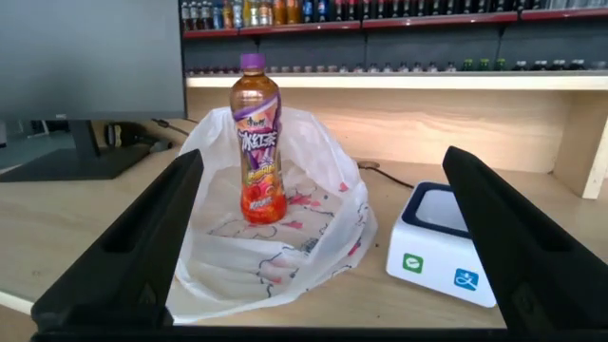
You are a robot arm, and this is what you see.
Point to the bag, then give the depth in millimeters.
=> 313,256, 330 mm
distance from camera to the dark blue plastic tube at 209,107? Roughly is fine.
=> I don't see a dark blue plastic tube.
